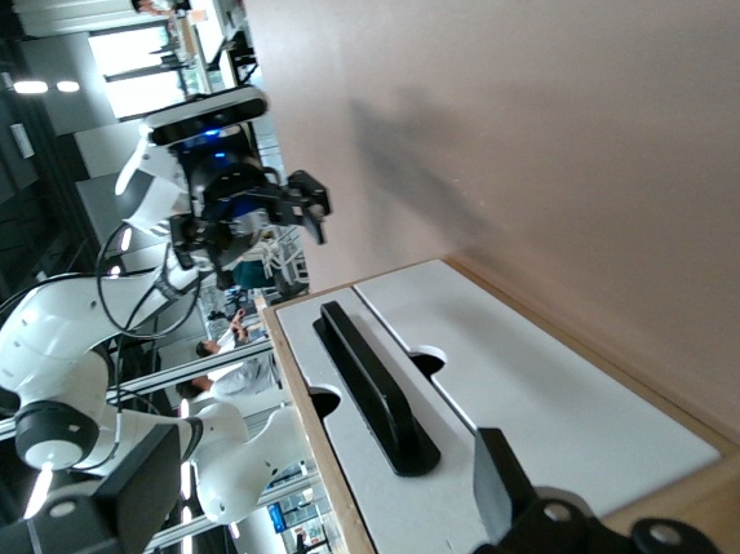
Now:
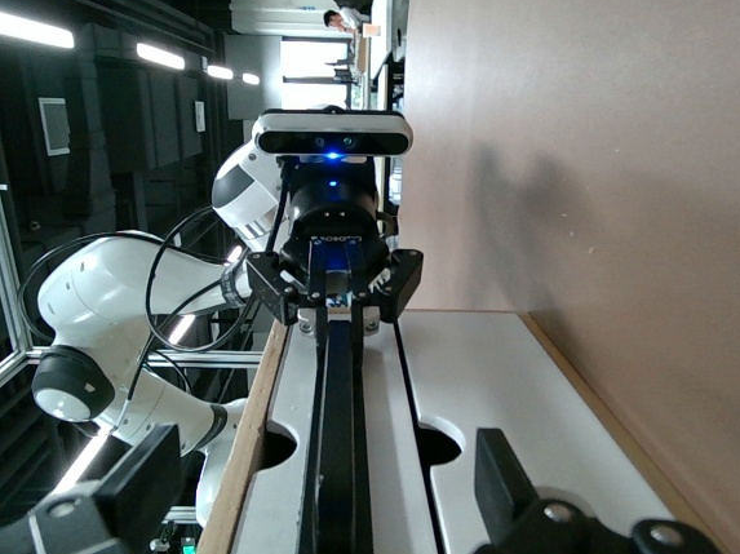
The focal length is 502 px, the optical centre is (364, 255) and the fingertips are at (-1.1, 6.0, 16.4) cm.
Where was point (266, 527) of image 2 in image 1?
[351, 443]
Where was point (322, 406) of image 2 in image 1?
[353, 356]
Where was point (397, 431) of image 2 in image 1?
[399, 362]
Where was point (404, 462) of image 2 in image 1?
[414, 378]
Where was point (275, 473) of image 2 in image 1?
[336, 414]
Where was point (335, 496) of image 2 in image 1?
[398, 401]
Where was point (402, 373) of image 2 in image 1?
[381, 325]
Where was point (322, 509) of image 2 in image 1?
[394, 411]
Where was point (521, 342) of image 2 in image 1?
[452, 279]
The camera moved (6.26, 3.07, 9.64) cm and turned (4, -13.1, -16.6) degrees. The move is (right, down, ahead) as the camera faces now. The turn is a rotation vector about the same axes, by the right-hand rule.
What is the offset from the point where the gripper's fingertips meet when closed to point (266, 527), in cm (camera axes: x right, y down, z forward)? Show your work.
Match in image 1: (351, 443)
Lens distortion: small
Corrected for the turn = (351, 443) rotated by (-4, 13.1, 16.6) degrees = (406, 490)
Shift in x = 406 - 266 = 140 px
Pixels from centre = 406 - 364 = 42 px
Depth = (focal length * move right - pixels from centre * move ahead) / shift = (502 * 6.26 - 42 * 9.64) / 140 = (3142.52 - 404.88) / 140 = 2737.64 / 140 = 19.6 cm
Right of the camera ~ -3.9 cm
Down from the camera ~ 10.8 cm
From the fingertips = (right, down, depth) - fingertips = (-3.9, 10.8, 19.6) - (-1.1, 6.0, 16.4) = (-2.8, 4.8, 3.2) cm
Is that point where the fingertips would close? no
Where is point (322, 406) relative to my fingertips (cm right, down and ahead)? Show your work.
Match in image 1: (353, 356)
Lens distortion: small
Corrected for the turn = (353, 356) rotated by (-4, 13.1, 16.6) degrees = (434, 404)
Shift in x = 434 - 322 = 112 px
Pixels from centre = 434 - 364 = 70 px
Depth = (focal length * move right - pixels from centre * move ahead) / shift = (502 * 6.26 - 70 * 9.64) / 112 = (3142.52 - 674.8) / 112 = 2467.72 / 112 = 22.0 cm
Right of the camera = (x - centre x) * depth / focal length = (322 - 364) * 22.0 / 502 = -1.8 cm
Down from the camera = (y - centre y) * depth / focal length = (406 - 255) * 22.0 / 502 = 6.6 cm
From the fingertips = (right, down, depth) - fingertips = (-1.8, 6.6, 22.0) - (-1.1, 6.0, 16.4) = (-0.7, 0.6, 5.6) cm
Is that point where the fingertips would close? no
